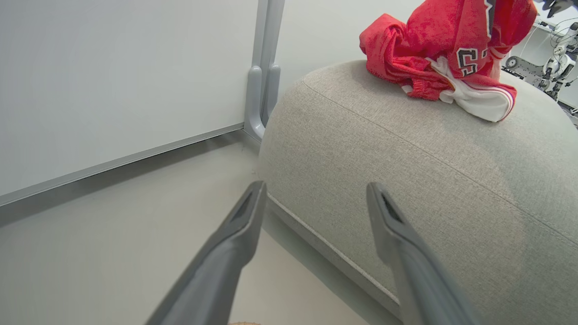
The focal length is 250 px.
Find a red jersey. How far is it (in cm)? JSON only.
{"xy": [467, 30], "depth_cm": 28.7}
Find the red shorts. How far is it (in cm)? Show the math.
Location: (390, 46)
Edge pixels: (370, 25), (502, 58)
Size in the image = √((502 - 370)² + (58 - 25)²) = 136 px
Physical size ≈ 17.2 cm
Depth = focal length · physical size / size in the image = 250 · 17.2 / 136 = 31.6 cm
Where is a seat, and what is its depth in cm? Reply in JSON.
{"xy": [442, 204], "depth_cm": 29.5}
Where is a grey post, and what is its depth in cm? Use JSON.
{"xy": [262, 77], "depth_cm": 67.8}
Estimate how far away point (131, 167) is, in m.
0.59
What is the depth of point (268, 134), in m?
0.44
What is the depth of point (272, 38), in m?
0.63
